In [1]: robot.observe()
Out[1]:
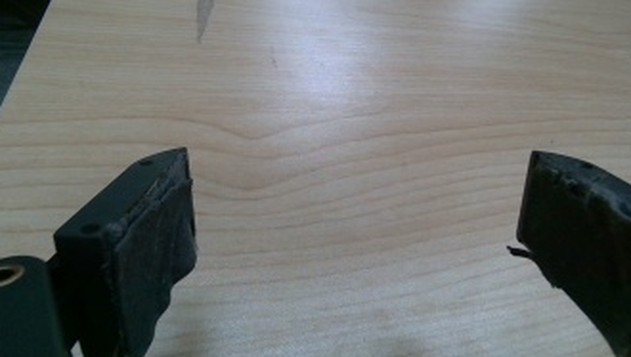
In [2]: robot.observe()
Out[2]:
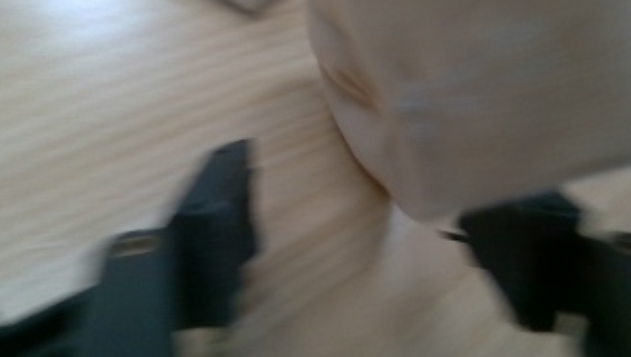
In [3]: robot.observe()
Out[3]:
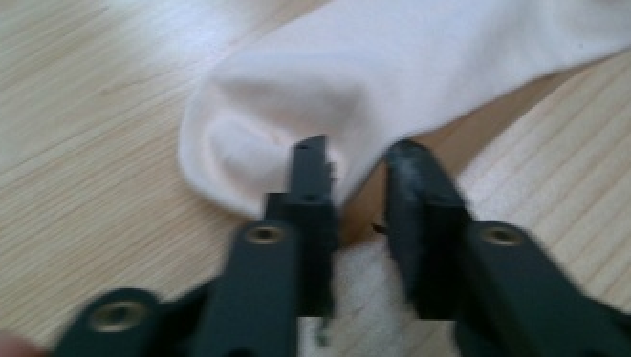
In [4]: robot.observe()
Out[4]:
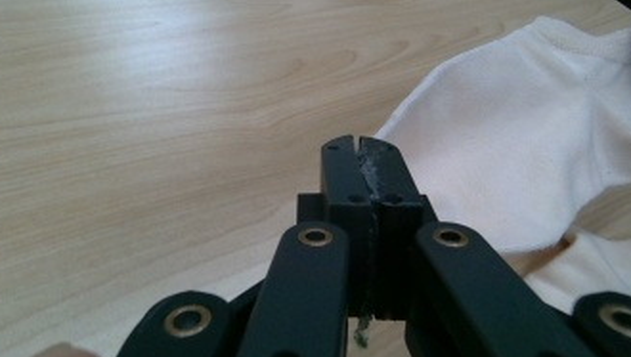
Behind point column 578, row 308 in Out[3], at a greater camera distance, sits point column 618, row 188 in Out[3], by 60mm.
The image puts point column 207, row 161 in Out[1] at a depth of 143mm.
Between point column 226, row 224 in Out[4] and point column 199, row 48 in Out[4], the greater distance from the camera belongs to point column 199, row 48 in Out[4].
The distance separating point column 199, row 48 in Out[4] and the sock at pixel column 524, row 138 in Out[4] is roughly 189mm.
